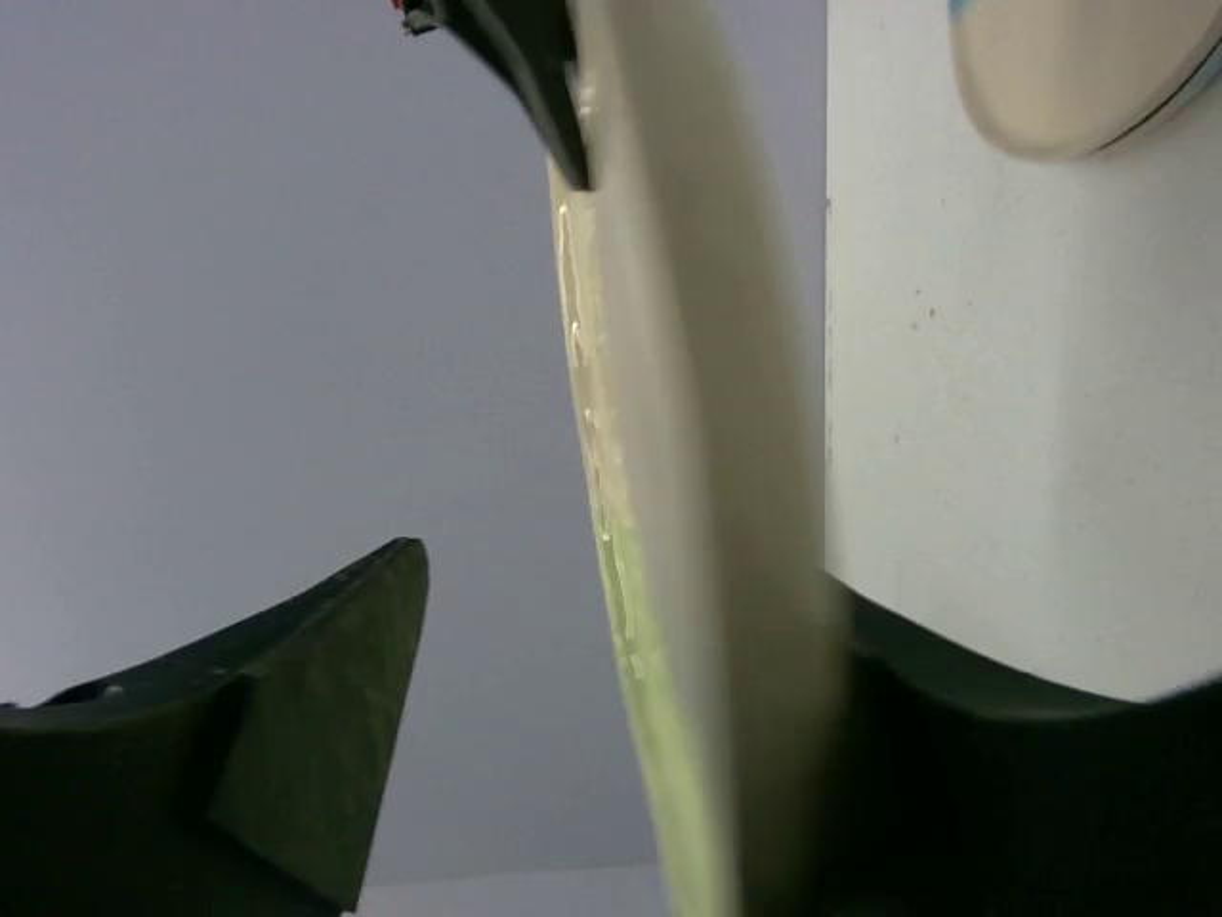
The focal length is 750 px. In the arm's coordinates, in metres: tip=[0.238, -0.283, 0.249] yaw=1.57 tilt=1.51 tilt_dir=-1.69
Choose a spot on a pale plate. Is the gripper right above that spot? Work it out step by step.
Pale plate: pixel (1062, 77)
Where the gripper would land: right of the picture
Offset right in the picture ~ -0.264 m
Offset up in the picture ~ 0.005 m
Picture right, in the arm's axes = (cos(yaw), sin(yaw)) = (cos(1.57), sin(1.57)) = (0.001, 1.000)
Picture up, in the arm's axes = (-sin(yaw), cos(yaw)) = (-1.000, 0.001)
Move = offset right * picture right + offset up * picture up = -0.264 * (0.001, 1.000) + 0.005 * (-1.000, 0.001) = (-0.005, -0.264) m
Target = tip + move = (0.238, -0.283) + (-0.005, -0.264) = (0.233, -0.547) m
Distance to move = sqrt((-0.005)**2 + (-0.264)**2) = 0.264 m
Lined up (within 0.02 m)? 0.264 >= 0.02, so no
